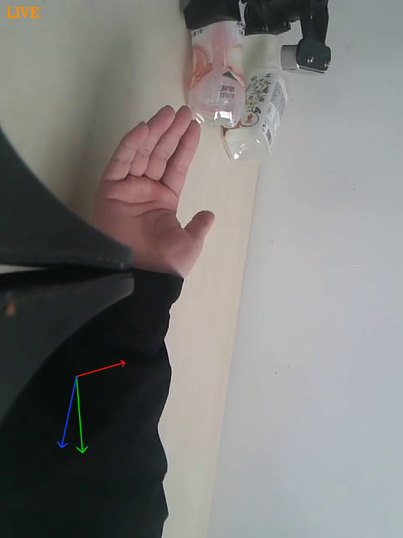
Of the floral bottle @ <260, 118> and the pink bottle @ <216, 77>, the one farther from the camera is the floral bottle.
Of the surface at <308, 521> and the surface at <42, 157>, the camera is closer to the surface at <42, 157>.
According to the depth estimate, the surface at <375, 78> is 0.654 m from the camera.
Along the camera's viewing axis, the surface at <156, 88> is 0.450 m out.
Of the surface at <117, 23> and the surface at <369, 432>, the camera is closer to the surface at <117, 23>.
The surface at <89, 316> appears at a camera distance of 0.091 m.
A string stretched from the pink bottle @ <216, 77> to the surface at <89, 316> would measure 0.421 m.
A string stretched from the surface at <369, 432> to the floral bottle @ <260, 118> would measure 0.461 m.
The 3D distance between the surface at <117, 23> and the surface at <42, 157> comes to 0.158 m.
